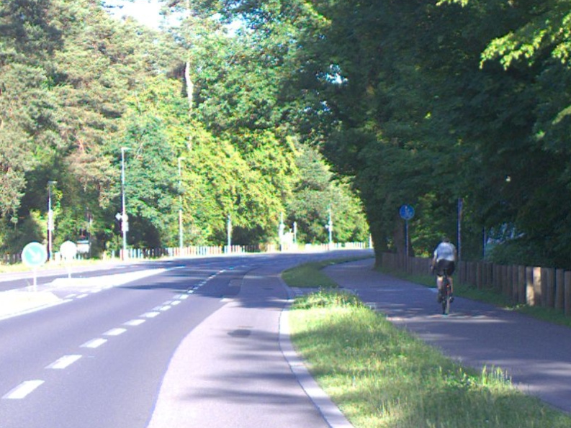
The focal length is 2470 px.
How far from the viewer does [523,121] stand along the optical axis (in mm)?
55358

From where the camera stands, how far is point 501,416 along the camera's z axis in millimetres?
18950

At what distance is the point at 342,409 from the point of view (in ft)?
73.6

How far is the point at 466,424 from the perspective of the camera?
19584mm

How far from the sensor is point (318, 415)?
2167cm

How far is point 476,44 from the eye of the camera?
5613cm

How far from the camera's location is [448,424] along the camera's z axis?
64.3 ft
